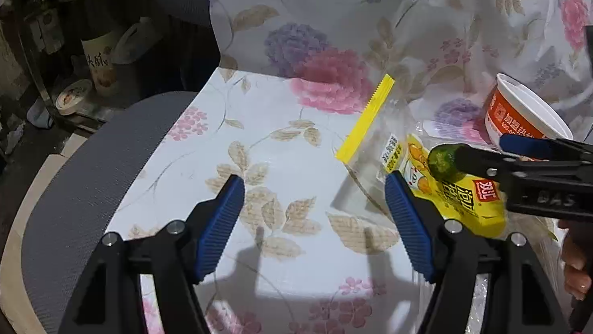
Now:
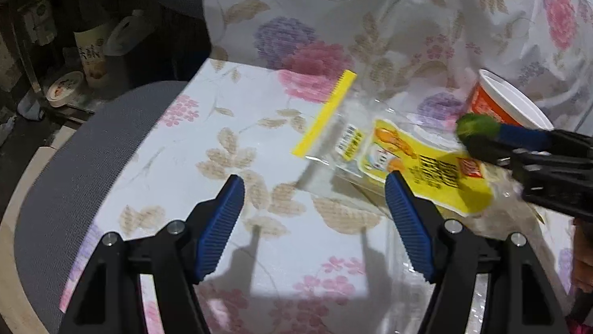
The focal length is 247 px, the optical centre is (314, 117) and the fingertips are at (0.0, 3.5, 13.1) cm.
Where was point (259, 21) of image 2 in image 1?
[269, 28]
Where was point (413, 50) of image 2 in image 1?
[429, 55]
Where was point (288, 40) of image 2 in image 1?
[299, 47]
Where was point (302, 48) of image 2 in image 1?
[314, 55]
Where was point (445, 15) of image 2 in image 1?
[462, 18]
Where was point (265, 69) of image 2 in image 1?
[277, 77]
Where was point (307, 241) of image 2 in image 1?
[323, 262]
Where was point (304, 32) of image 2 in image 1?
[316, 38]
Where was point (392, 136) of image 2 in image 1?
[419, 153]
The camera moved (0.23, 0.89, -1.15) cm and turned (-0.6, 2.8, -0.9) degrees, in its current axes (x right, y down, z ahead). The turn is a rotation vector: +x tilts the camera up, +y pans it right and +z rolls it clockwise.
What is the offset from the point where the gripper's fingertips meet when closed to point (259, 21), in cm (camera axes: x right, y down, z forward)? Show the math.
Match in image 1: (269, 28)
Lens distortion: small
Corrected for the turn = (269, 28) rotated by (0.6, -2.8, 0.9) degrees = (258, 23)
Shift in y = 23 - 21 = 2 px, too small to triangulate
Estimated depth ≈ 27.7 cm
Right of the camera ≈ -6.6 cm
Down from the camera ≈ -11.6 cm
Offset = (right, down, depth) - fingertips = (-6.6, -11.6, 27.7) - (0.0, 3.5, 13.1) = (-6.6, -15.1, 14.6) cm
Is that point where the fingertips would close? no
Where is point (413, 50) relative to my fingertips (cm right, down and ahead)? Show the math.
Match in image 1: (429, 55)
Lens distortion: too large to triangulate
Estimated depth ≈ 28.1 cm
Right of the camera ≈ 12.3 cm
Down from the camera ≈ -8.3 cm
Offset = (right, down, depth) - fingertips = (12.3, -8.3, 28.1) - (0.0, 3.5, 13.1) = (12.3, -11.8, 15.0) cm
Is that point where the fingertips would close? no
